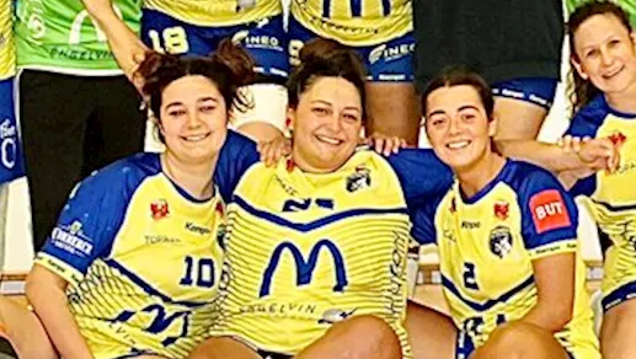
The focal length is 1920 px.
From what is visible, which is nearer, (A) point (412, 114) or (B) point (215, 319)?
(B) point (215, 319)

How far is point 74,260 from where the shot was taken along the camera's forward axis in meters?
4.27

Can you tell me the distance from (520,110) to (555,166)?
0.47 metres

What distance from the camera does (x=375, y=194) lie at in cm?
442

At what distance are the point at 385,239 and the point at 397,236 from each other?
2.1 inches

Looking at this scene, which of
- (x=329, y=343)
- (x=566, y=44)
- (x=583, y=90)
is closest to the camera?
(x=329, y=343)

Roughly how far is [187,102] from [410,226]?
0.64m

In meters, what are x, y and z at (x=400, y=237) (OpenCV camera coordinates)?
(0.19, 0.14, 4.48)

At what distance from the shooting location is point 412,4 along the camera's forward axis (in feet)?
17.8

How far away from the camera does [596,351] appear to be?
4554 mm

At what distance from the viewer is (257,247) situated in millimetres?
4405

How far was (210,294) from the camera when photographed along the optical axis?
4419mm

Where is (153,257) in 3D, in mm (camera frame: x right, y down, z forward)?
(-367, 174, 4359)

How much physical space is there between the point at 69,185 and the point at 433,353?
1.31 meters

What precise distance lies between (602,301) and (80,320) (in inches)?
56.8

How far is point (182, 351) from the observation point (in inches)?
174

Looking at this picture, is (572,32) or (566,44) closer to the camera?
(572,32)

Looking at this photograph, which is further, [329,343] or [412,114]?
[412,114]

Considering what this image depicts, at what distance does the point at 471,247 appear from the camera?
14.8ft

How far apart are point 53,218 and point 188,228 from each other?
1.18 m

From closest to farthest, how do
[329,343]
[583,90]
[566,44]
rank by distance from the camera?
[329,343], [583,90], [566,44]

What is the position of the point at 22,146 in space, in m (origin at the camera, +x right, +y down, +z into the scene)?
(-0.84, -0.09, 5.57)

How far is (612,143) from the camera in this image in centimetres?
491
